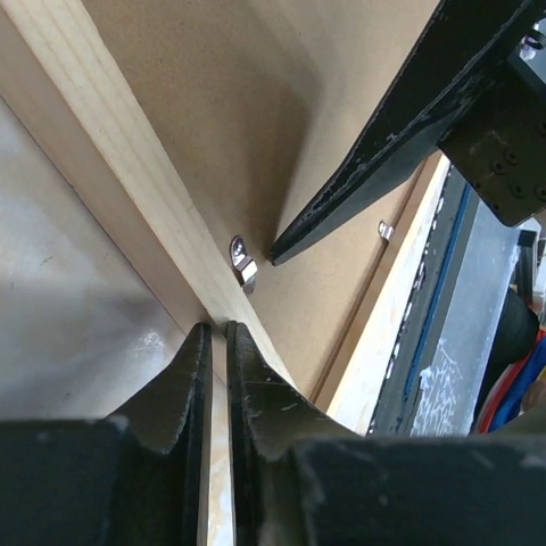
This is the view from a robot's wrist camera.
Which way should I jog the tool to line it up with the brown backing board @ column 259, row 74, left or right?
Right
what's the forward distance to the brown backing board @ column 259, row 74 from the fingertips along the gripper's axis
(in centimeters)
About 6.5 centimeters
